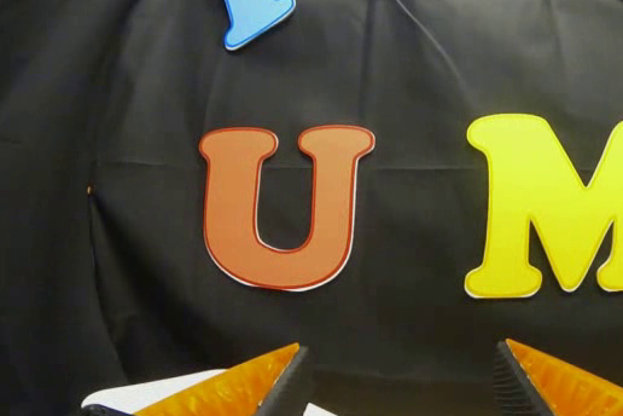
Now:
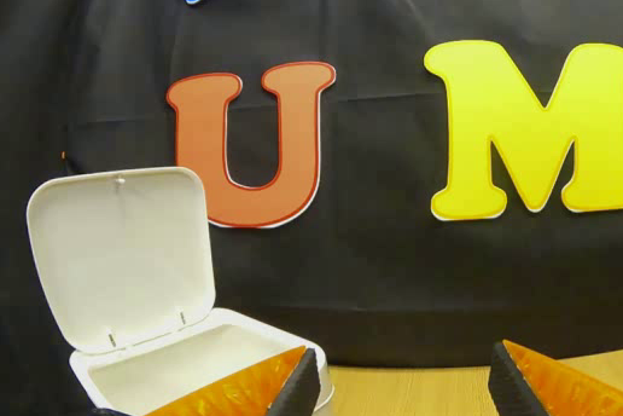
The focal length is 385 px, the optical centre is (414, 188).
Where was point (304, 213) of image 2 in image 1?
[334, 279]
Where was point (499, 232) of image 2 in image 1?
[532, 310]
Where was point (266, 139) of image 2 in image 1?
[299, 202]
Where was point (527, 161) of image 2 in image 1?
[564, 240]
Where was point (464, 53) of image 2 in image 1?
[507, 128]
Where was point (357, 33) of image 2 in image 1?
[399, 98]
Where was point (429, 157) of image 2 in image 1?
[466, 233]
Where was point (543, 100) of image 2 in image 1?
[585, 179]
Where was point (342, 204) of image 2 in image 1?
[373, 272]
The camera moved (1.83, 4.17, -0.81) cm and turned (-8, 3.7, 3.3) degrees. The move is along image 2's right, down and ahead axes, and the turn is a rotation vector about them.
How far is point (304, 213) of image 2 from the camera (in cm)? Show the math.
Same point in image 1: (334, 279)
Lens distortion: too large to triangulate
Depth ~ 56.6 cm
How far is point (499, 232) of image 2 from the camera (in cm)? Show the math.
Same point in image 1: (532, 310)
Lens distortion: too large to triangulate
Depth ~ 54.8 cm
